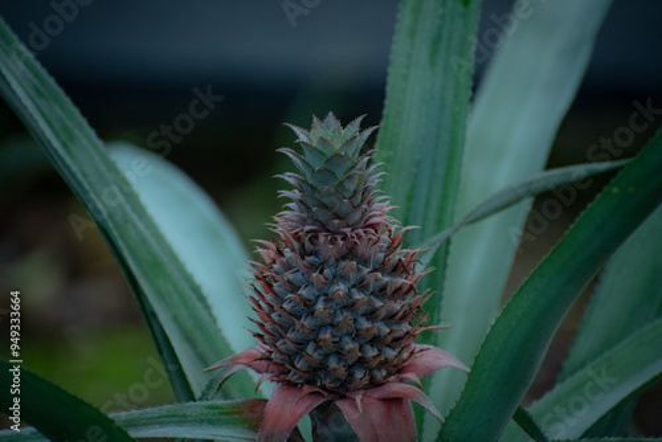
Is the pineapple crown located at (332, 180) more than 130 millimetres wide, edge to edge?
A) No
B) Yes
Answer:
A)
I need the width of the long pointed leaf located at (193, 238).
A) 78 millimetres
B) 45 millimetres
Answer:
B)
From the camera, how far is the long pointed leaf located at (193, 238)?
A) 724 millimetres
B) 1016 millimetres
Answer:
A)
